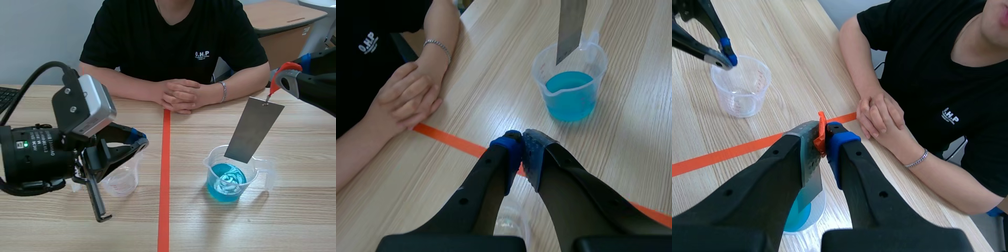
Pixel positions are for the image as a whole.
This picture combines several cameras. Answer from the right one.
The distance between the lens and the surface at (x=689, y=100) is 0.37 metres.
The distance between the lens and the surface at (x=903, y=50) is 0.57 metres.
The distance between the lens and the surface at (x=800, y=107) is 0.47 metres.
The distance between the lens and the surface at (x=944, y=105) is 0.54 metres.
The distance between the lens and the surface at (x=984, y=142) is 0.49 metres.
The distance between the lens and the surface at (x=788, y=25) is 0.60 metres.
